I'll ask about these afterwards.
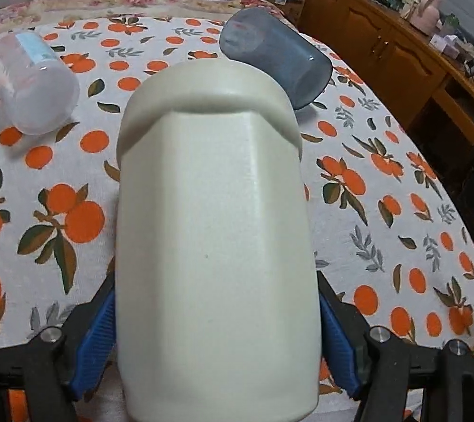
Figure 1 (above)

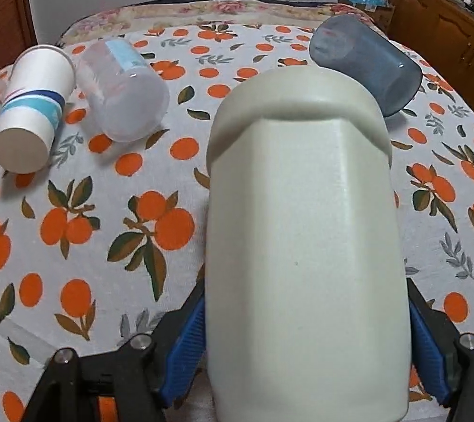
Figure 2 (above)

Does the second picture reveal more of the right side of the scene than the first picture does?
no
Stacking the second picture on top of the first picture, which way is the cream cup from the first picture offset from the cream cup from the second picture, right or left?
left
